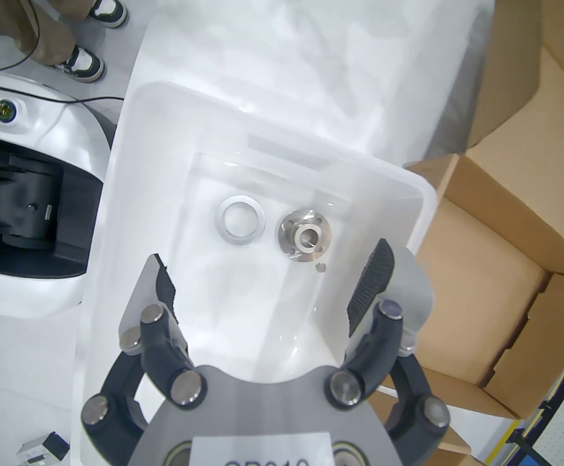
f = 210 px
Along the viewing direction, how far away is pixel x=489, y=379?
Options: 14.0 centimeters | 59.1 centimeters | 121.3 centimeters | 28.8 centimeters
28.8 centimeters
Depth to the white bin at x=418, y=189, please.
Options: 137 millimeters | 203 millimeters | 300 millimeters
137 millimeters
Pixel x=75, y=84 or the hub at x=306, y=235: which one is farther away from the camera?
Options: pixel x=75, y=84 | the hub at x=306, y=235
pixel x=75, y=84
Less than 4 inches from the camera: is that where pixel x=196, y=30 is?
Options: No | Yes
No
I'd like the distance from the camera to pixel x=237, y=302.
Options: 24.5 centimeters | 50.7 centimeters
24.5 centimeters
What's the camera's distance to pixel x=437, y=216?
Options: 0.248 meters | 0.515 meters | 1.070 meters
0.248 meters
